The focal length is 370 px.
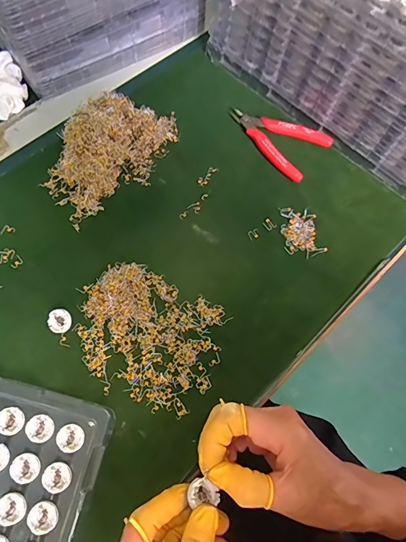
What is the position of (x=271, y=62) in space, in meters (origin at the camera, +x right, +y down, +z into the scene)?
(0.082, -0.253, 0.479)

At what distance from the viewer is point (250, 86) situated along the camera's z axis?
0.515m

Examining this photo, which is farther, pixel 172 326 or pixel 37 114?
pixel 37 114

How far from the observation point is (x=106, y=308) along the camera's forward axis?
354 millimetres

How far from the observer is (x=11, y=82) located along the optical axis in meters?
0.450

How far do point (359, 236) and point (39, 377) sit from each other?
14.62 inches

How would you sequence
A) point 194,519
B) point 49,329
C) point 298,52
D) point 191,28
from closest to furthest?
point 194,519
point 49,329
point 298,52
point 191,28

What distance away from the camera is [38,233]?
39.2 centimetres

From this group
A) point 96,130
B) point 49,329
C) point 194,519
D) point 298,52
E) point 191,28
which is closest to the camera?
point 194,519

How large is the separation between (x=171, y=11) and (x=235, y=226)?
309 millimetres

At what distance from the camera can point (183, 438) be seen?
1.055 feet

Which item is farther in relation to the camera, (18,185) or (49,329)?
(18,185)

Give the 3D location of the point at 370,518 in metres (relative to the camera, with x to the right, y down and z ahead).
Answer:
(0.118, 0.175, 0.257)

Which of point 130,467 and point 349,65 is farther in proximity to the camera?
point 349,65

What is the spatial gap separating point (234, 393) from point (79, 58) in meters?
0.438

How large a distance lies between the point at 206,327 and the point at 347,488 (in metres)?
0.178

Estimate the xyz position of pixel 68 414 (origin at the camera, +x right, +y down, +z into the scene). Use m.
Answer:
(-0.120, 0.128, 0.311)

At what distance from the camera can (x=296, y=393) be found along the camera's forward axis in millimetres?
1059

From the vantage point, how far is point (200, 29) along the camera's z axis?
553 millimetres

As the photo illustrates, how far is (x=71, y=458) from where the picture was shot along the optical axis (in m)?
0.298

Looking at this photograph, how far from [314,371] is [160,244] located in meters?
0.818

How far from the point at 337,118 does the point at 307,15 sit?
0.111 meters

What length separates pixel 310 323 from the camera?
1.244ft
